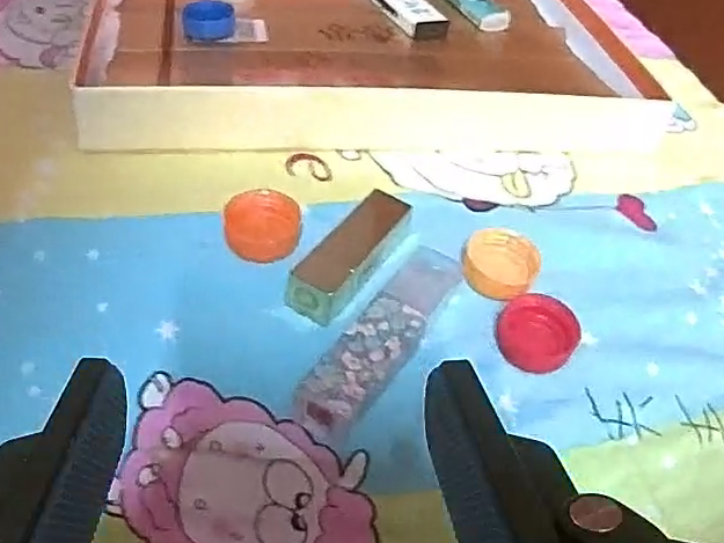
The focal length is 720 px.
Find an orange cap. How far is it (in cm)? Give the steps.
Position in the image: (257, 219)
Edges: (224, 225), (300, 225)
Size in the image = 300 - 224 = 76 px
Real size ≈ 3.0 cm
Depth = focal length * real size / size in the image = 720 * 3.0 / 76 = 28.4 cm
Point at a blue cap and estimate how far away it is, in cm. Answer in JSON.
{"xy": [206, 21], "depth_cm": 39.2}
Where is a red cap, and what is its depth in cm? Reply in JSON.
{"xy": [534, 329], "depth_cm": 25.2}
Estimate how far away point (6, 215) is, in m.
0.281
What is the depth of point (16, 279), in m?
0.255
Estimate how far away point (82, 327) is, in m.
0.242
